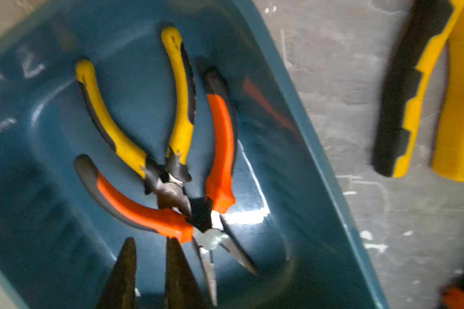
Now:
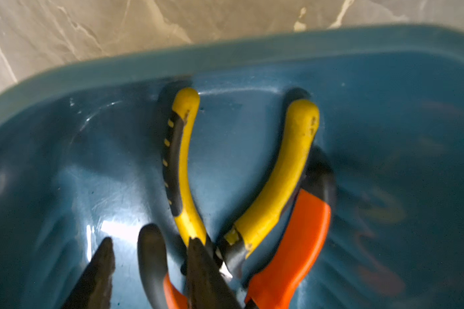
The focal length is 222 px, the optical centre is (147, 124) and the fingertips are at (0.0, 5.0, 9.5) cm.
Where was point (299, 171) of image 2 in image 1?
[184, 80]
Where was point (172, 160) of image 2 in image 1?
[95, 114]
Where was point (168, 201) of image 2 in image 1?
[106, 142]
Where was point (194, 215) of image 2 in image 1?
[129, 145]
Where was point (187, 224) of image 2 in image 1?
[124, 154]
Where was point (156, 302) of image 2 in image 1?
[104, 203]
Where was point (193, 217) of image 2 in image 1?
[126, 147]
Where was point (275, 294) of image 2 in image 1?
[216, 182]
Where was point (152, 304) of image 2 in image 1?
[101, 206]
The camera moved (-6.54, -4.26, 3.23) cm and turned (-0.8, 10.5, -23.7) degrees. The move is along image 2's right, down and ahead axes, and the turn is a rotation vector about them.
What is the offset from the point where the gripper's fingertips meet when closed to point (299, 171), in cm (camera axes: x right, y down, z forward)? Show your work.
In image 1: (184, 80)
Lens distortion: small
With the camera's turn undone = (184, 80) rotated by (0.8, -10.5, 23.7) degrees = (159, 88)
Parallax in x = 159 − 299 = -140 px
Pixels from centre = 159 − 147 = 12 px
Depth = (focal length × move right − pixels from centre × move ahead) ÷ parallax = (222 × (-6.54) − 12 × 3.23) ÷ (-140) = (-1451.88 − 38.76) ÷ (-140) = -1490.64 ÷ (-140) = 10.6 cm
Right of the camera ≈ 7.3 cm
Down from the camera ≈ 2.1 cm
Offset = (right, down, depth) − fingertips = (7.3, 2.1, 10.6) − (0.0, 5.0, 9.5) = (7.3, -2.9, 1.1) cm
Would the fingertips close on that exact spot? no
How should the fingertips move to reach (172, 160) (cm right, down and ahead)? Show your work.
In image 1: (95, 114)
Lens distortion: small
With the camera's turn undone = (95, 114) rotated by (0.8, -10.5, 23.7) degrees = (61, 80)
Parallax in x = 61 − 172 = -111 px
Pixels from centre = 61 − 147 = -86 px
Depth = (focal length × move right − pixels from centre × move ahead) ÷ parallax = (222 × (-6.54) − (-86) × 3.23) ÷ (-111) = (-1451.88 − (-277.78)) ÷ (-111) = -1174.1 ÷ (-111) = 10.6 cm
Right of the camera = (x − centre x) × depth ÷ focal length = (172 − 147) × 10.6 ÷ 222 = 1.2 cm
Down from the camera = (y − centre y) × depth ÷ focal length = (160 − 124) × 10.6 ÷ 222 = 1.7 cm
Offset = (right, down, depth) − fingertips = (1.2, 1.7, 10.6) − (0.0, 5.0, 9.5) = (1.2, -3.3, 1.1) cm
Would the fingertips close on that exact spot? no
